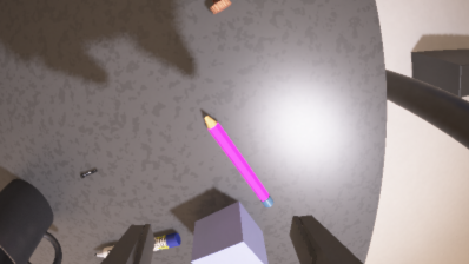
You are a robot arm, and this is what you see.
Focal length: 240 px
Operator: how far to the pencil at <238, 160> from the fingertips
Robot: 4.2 in.
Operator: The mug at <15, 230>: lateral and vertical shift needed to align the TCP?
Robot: Left: 8.2 in, down: 2.9 in.
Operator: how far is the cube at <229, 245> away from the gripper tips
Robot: 4.1 in.
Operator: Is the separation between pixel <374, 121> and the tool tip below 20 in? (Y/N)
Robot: Y.
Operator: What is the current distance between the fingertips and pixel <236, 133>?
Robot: 4.5 in.
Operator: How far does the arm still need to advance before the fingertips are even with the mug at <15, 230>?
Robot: 2.5 in.
